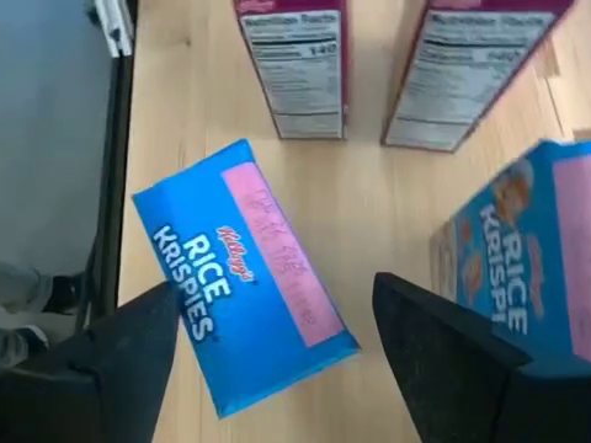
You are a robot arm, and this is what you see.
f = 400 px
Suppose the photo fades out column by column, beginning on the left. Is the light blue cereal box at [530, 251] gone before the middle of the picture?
No
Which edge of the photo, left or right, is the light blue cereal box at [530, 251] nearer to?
Right
